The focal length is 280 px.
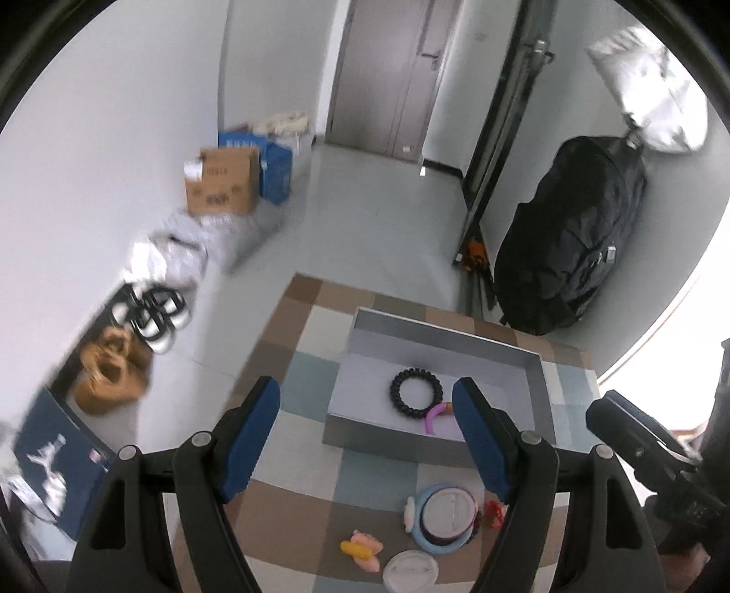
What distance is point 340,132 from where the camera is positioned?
207.4cm

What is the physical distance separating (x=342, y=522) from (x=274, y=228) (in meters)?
1.095

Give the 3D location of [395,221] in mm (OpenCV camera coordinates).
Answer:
(157, -451, 1353)

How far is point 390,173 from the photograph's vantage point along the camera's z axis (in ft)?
6.139

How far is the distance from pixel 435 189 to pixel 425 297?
1189mm

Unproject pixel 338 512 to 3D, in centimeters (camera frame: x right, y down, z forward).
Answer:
(-1.9, 14.6, 16.6)

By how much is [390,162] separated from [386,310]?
2140 mm

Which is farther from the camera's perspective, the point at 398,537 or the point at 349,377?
the point at 349,377

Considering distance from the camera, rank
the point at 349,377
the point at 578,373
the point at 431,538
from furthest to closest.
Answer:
the point at 578,373 → the point at 349,377 → the point at 431,538

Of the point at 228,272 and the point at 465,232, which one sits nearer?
the point at 228,272

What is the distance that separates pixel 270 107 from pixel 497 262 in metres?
1.483

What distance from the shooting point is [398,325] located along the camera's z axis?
23.2 centimetres

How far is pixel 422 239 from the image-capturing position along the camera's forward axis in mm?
1275

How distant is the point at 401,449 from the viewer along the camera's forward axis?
0.182m

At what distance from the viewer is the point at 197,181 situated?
0.785 m

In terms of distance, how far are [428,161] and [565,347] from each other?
2250 millimetres

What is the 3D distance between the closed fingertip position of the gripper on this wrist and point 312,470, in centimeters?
10.9

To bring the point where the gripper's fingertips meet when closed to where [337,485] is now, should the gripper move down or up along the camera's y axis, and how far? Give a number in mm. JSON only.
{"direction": "down", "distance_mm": 95}

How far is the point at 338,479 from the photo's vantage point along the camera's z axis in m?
0.185

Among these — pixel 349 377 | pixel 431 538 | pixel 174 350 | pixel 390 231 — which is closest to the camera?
pixel 431 538

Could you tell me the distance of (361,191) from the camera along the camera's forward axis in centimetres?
153.3

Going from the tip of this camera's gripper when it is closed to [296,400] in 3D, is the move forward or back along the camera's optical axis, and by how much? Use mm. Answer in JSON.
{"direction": "forward", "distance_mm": 93}

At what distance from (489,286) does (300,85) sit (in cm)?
175.5

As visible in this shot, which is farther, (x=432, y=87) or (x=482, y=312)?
(x=432, y=87)

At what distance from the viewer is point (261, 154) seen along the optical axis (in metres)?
0.957

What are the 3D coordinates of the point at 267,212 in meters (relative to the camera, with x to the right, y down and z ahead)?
(-0.383, -0.392, 1.026)

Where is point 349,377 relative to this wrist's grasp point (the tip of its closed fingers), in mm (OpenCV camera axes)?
(-13, 25, 118)
